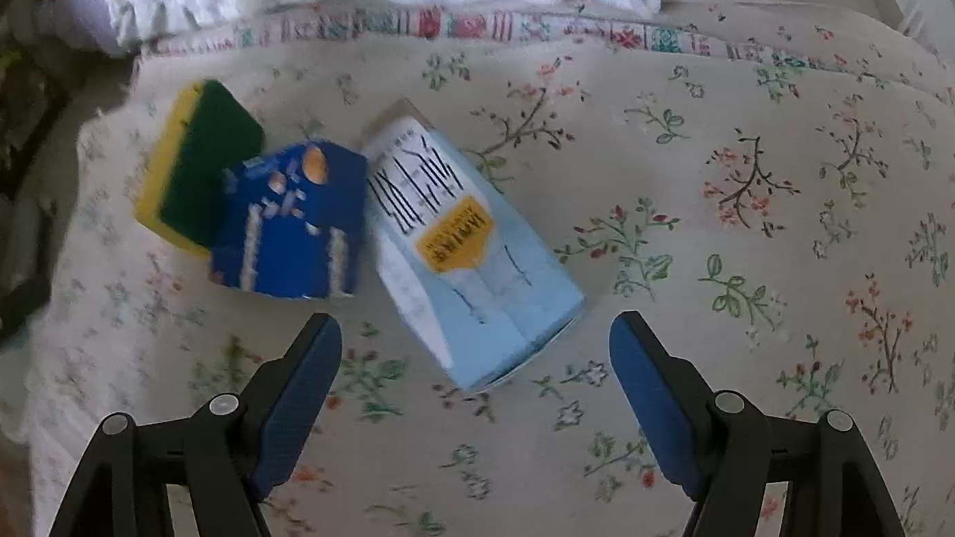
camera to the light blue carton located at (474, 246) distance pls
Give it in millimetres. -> 145 mm
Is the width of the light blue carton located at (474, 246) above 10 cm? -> No
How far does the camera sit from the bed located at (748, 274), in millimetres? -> 157 mm
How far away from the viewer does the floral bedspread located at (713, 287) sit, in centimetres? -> 15.8 cm
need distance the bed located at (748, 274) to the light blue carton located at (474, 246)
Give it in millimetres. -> 122 mm
